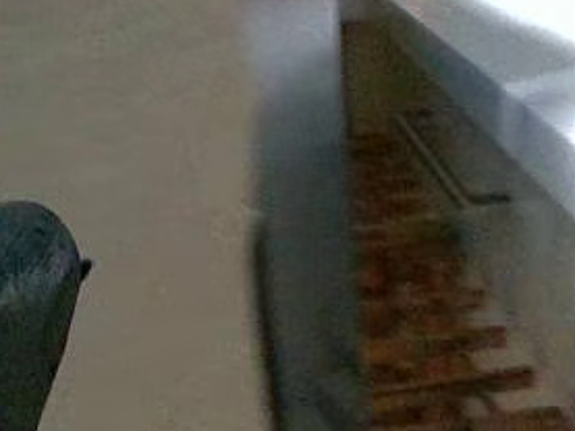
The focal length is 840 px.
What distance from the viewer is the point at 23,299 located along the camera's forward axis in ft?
0.277

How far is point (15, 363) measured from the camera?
83 millimetres

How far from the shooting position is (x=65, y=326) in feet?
0.333

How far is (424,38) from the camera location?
2.115 ft

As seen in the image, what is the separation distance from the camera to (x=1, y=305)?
0.079m

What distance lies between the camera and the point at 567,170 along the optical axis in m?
0.389

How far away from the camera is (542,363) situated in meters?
0.495

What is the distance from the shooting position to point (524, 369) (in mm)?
521

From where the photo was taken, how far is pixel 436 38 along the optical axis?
23.78 inches
